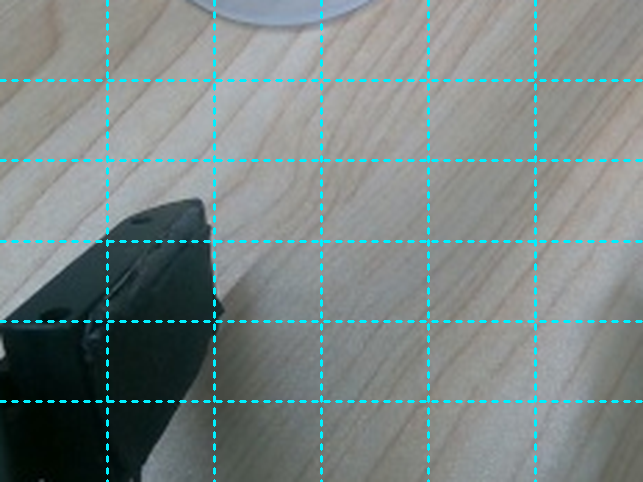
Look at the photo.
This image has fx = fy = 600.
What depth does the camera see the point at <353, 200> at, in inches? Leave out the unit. 4.4
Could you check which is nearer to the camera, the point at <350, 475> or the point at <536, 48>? point at <350, 475>
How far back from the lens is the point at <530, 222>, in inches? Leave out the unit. 4.2
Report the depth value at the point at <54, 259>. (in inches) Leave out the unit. 4.5
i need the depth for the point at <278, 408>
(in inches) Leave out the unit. 3.9
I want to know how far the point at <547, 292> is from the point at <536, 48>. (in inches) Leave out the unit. 2.2
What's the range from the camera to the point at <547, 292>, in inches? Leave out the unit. 4.0
